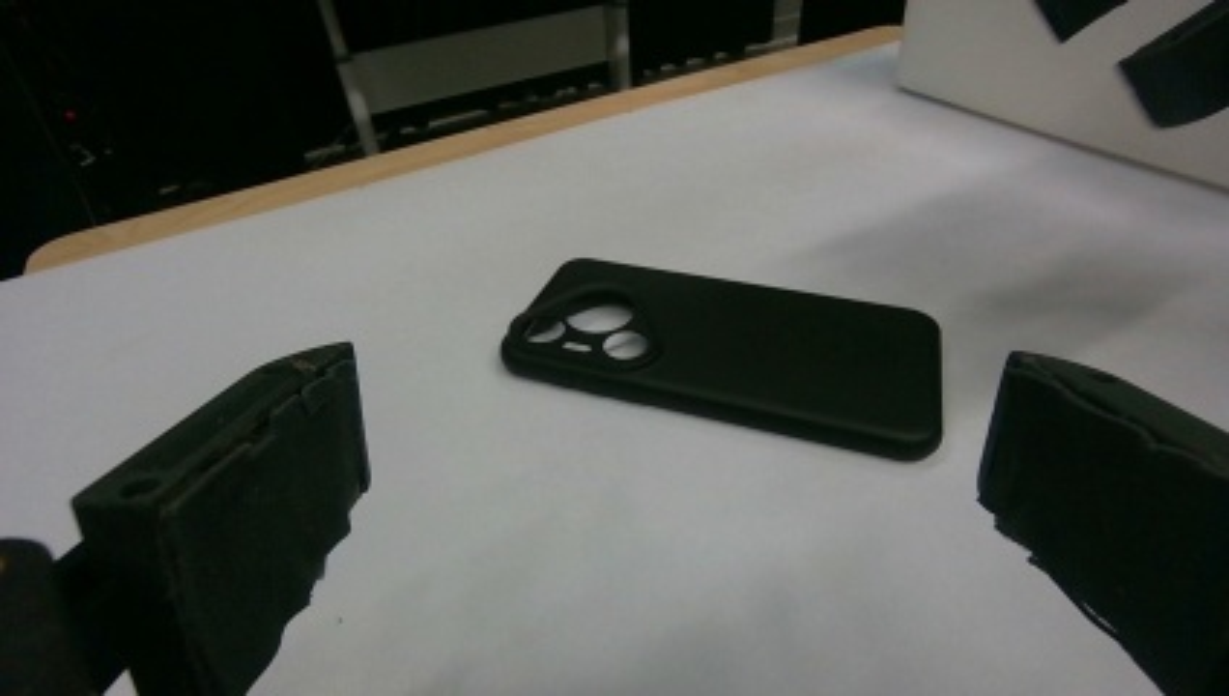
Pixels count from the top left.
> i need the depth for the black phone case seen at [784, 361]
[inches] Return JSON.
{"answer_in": 9.3}
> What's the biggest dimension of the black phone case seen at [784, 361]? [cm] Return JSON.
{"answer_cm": 15.9}
